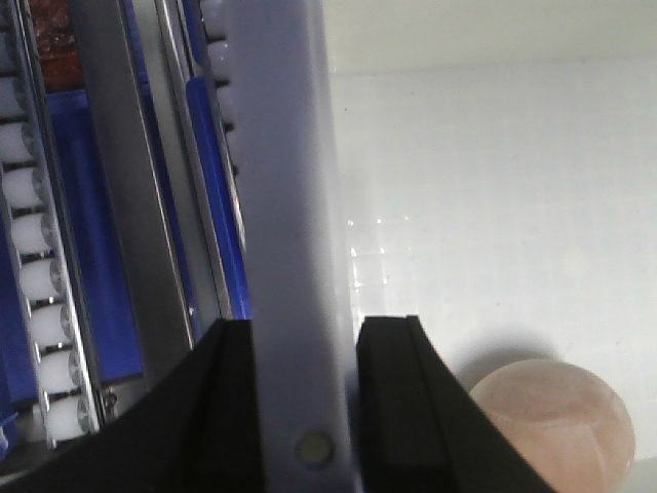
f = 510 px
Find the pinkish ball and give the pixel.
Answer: (555, 420)
